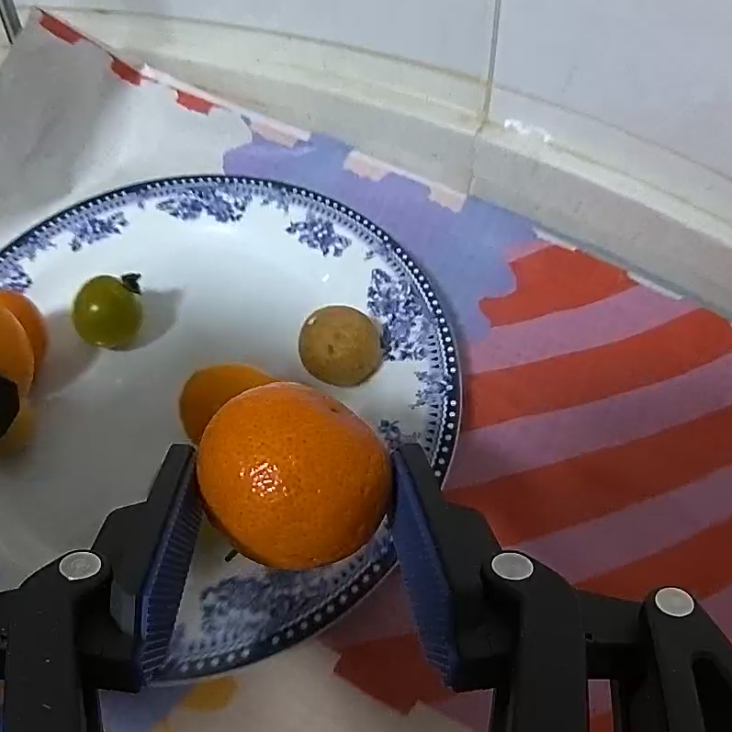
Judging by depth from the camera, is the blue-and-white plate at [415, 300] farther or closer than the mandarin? Farther
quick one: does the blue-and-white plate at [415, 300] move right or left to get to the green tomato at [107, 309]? Left
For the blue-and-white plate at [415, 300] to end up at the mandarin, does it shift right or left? Left
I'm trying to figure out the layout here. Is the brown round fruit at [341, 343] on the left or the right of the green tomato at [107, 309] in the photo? Right
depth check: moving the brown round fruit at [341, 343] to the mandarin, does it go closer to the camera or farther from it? Closer
